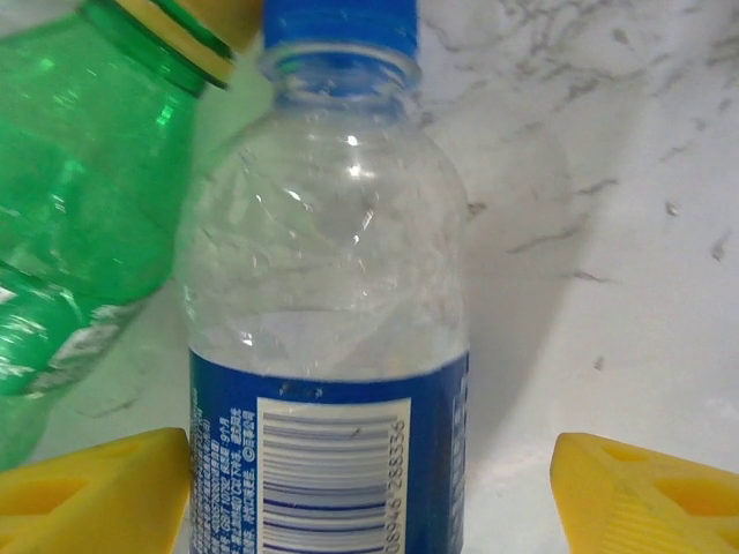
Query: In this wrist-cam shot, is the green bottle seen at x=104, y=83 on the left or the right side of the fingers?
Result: Left
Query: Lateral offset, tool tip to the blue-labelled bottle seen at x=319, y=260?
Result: Left by 0.009 metres
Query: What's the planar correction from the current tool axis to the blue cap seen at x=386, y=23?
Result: Right by 0.002 metres, up by 0.080 metres
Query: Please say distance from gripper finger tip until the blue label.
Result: 0.026 metres
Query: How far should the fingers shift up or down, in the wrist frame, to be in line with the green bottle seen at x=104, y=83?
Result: Up by 0.070 metres
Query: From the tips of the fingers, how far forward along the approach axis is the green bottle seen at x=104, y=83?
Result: 0.021 metres
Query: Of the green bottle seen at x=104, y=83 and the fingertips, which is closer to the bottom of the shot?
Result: The fingertips
